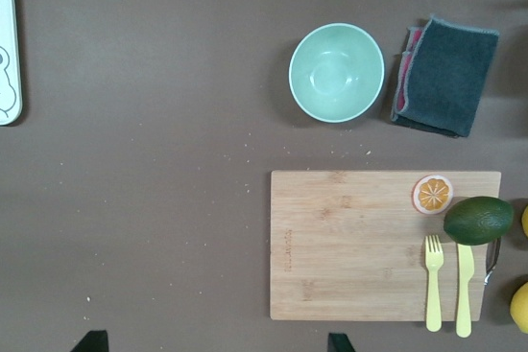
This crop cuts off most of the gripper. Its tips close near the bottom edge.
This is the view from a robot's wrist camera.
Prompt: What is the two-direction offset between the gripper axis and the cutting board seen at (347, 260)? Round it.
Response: 0.17 meters right, 0.07 meters down

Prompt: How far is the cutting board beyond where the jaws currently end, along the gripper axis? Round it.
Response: 0.39 meters

